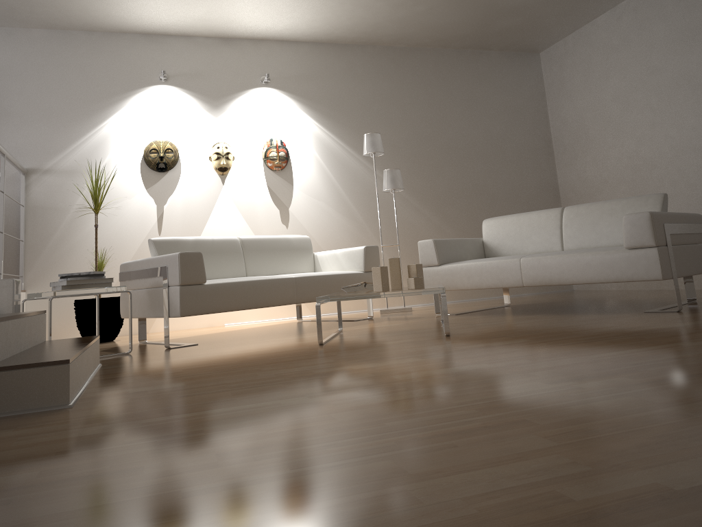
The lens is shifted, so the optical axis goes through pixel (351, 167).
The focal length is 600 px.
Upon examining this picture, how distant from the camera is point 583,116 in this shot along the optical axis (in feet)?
21.4

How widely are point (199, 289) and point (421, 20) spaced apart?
3589mm

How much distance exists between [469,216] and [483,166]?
1.98 feet

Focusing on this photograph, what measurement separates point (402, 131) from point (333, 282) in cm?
243

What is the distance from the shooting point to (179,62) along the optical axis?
19.2ft

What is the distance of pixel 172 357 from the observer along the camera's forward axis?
317 centimetres

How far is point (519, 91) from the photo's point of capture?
7.02m

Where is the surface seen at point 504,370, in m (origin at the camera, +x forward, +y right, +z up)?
(1.98, 0.51, -0.67)

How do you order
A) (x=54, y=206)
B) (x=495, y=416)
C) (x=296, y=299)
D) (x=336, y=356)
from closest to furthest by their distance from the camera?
(x=495, y=416), (x=336, y=356), (x=296, y=299), (x=54, y=206)

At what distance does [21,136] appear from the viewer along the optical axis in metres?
5.28

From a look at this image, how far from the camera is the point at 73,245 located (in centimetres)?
524

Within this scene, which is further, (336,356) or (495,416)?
(336,356)

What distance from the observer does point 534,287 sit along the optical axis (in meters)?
6.57

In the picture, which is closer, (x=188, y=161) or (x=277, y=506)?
(x=277, y=506)

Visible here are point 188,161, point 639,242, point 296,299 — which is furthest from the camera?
point 188,161

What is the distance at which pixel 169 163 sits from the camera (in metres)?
5.59

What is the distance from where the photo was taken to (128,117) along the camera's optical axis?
5594 mm

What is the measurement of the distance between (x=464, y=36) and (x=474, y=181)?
1.58 metres

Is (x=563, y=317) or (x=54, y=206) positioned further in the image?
(x=54, y=206)

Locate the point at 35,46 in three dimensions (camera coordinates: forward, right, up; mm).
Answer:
(5463, -2873, 1101)

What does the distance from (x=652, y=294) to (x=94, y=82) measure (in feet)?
17.2

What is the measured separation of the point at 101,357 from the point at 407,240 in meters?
3.44

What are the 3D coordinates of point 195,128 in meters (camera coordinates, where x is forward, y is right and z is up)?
(5.77, -1.50, 0.37)
